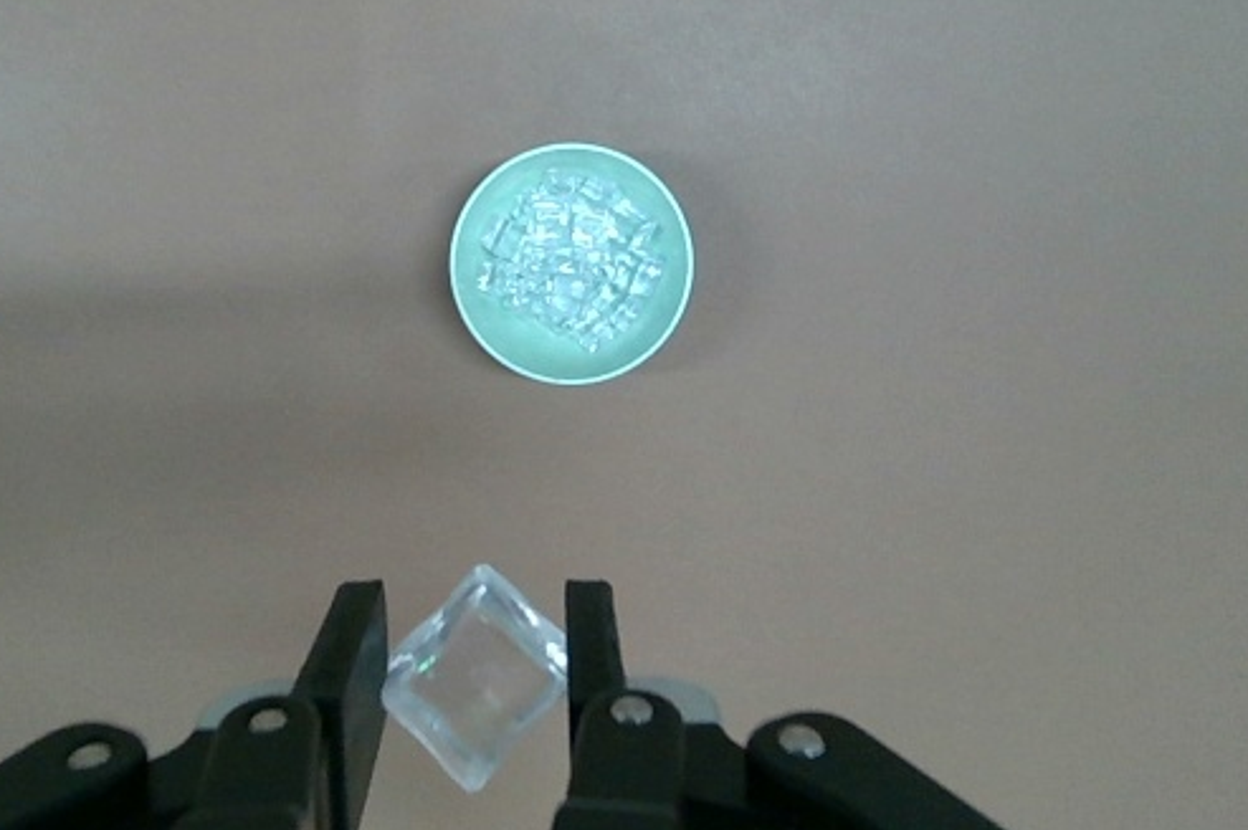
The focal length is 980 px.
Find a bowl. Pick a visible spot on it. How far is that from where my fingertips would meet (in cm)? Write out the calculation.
Where the fingertips would meet: at (472, 633), depth: about 16.4 cm
Bowl: at (522, 342), depth: about 57.2 cm
Forward = object depth - fingertip depth = 57.2 - 16.4 = 40.8 cm
Right of the fingertips: about 0.2 cm
Down from the fingertips: about -2.2 cm
Total distance = sqrt(forward^2 + right^2 + down^2) = sqrt(40.8^2 + 0.2^2 + (-2.2)^2) = 40.9 cm
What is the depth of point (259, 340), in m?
0.604
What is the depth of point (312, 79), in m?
0.581
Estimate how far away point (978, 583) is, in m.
0.616
